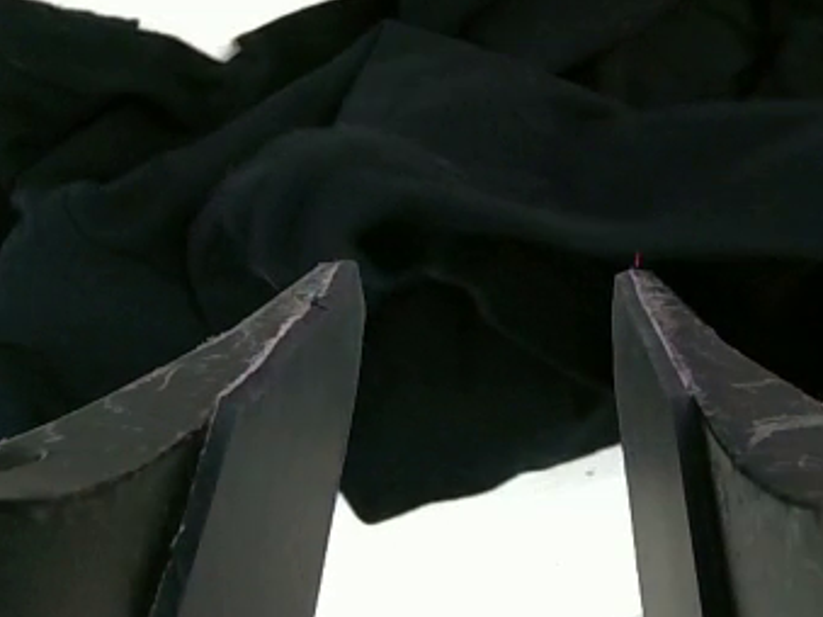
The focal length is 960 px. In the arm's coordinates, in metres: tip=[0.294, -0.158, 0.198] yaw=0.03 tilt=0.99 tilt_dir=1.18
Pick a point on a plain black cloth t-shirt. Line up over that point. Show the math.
Plain black cloth t-shirt: pixel (610, 71)
Going straight down, the gripper lands at: (345, 255)
Error right in the picture ~ 0.130 m
Error up in the picture ~ 0.052 m
Picture right, in the arm's axes = (cos(yaw), sin(yaw)) = (cos(0.03), sin(0.03)) = (1.000, 0.030)
Picture up, in the arm's axes = (-sin(yaw), cos(yaw)) = (-0.030, 1.000)
Move = error right * picture right + error up * picture up = 0.130 * (1.000, 0.030) + 0.052 * (-0.030, 1.000) = (0.128, 0.056) m
Target = tip + move = (0.294, -0.158) + (0.128, 0.056) = (0.422, -0.102) m
Distance to move = sqrt(0.128**2 + 0.056**2) = 0.140 m
Lined up to begin with (within 0.02 m)? 0.140 >= 0.02, so no
